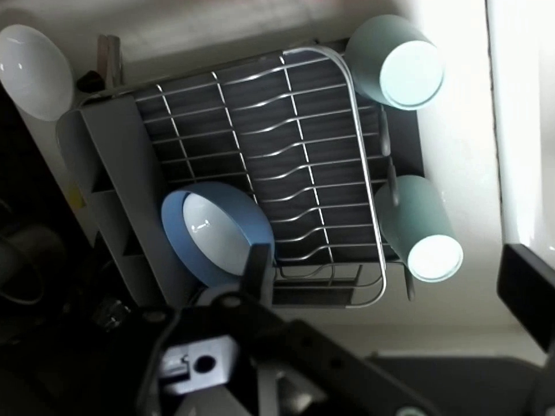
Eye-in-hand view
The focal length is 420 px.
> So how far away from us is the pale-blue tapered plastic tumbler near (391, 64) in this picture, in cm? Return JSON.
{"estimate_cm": 34.0}
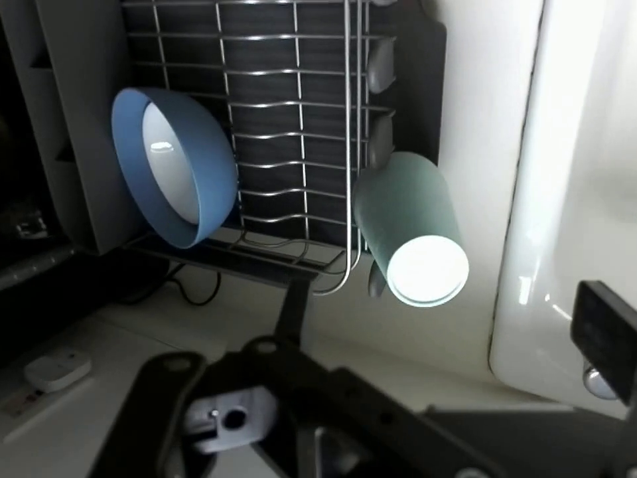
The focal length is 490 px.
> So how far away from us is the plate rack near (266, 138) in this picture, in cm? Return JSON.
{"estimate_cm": 53.3}
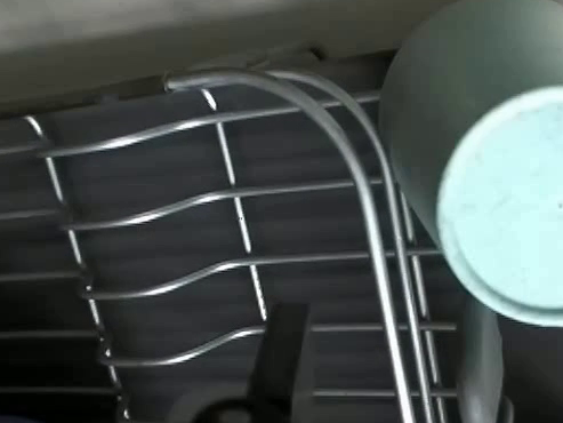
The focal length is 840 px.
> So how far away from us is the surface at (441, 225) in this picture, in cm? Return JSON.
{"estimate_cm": 18.4}
